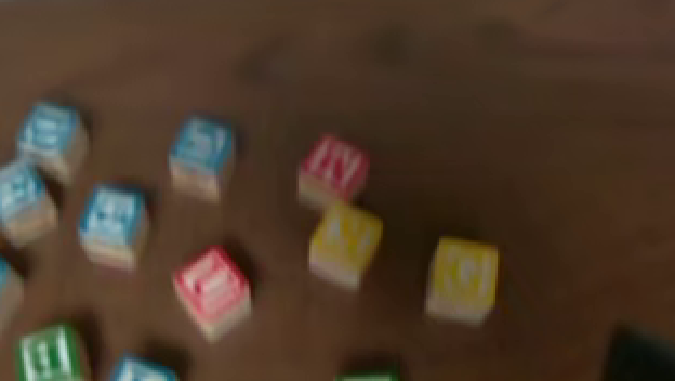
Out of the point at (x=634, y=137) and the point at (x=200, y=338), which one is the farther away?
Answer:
The farther one is the point at (x=634, y=137).
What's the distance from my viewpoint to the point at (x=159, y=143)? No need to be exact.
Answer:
The camera is 438 mm from the point at (x=159, y=143).
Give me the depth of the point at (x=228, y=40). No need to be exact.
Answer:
Approximately 479 mm.
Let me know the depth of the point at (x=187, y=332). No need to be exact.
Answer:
Approximately 385 mm.
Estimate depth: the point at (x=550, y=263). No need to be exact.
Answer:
420 mm or so.
